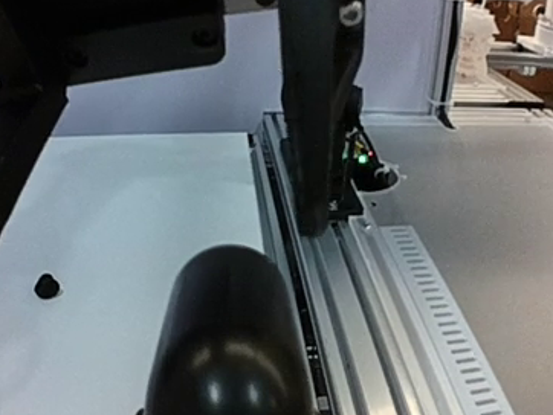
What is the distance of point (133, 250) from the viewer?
50.2cm

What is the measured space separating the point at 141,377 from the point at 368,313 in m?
0.198

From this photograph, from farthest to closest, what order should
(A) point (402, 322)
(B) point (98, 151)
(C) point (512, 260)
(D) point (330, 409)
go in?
1. (B) point (98, 151)
2. (C) point (512, 260)
3. (A) point (402, 322)
4. (D) point (330, 409)

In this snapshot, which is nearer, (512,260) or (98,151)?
(512,260)

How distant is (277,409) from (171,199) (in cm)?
54.2

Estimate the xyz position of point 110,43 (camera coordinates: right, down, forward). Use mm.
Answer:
(-48, -47, 140)

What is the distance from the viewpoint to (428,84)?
82.6 centimetres

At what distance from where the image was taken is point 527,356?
0.391 metres

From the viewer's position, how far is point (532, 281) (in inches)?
18.76

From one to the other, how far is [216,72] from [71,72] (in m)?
0.630

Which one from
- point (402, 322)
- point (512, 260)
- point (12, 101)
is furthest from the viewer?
point (512, 260)

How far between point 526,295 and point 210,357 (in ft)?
1.543

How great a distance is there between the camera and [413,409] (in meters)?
0.349

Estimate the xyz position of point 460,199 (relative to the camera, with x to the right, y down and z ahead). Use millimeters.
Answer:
(225, -8, 611)

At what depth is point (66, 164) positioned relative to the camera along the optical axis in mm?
656

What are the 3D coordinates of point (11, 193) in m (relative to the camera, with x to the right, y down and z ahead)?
(-0.062, -0.003, 0.111)

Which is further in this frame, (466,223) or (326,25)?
(466,223)

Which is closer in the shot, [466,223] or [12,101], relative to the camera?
[12,101]

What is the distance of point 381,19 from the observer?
2.489 feet

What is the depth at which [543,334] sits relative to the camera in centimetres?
41.3

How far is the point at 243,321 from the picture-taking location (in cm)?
7.3

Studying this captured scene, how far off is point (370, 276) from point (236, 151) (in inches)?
11.99

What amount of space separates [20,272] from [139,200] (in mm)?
172
